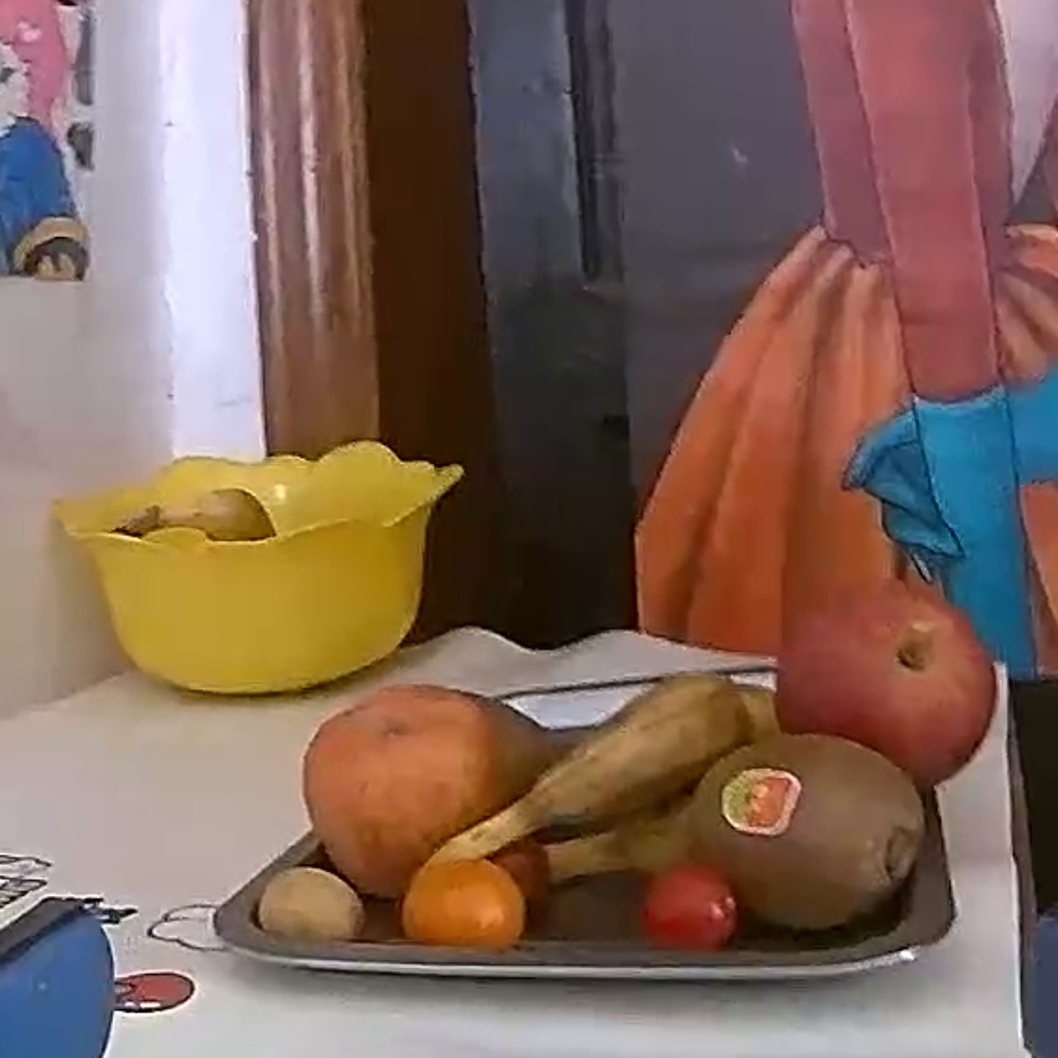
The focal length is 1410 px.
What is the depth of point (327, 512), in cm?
85.2
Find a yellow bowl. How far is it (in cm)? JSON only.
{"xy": [294, 609], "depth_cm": 70.5}
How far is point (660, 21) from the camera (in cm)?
102.7
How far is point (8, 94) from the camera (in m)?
0.715
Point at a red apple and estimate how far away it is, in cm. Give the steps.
Pixel: (889, 669)
Edges: (790, 630), (993, 717)
Size in pixels = √((993 − 790)² + (717 − 630)²) = 221 px
Physical size ≈ 7.0 cm
Distance from the camera = focal length × physical size ÷ size in pixels = 1410 × 7.0 ÷ 221 = 44.7 cm
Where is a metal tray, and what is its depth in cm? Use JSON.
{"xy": [587, 914], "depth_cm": 40.4}
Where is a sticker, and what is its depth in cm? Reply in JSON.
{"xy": [763, 795], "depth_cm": 38.1}
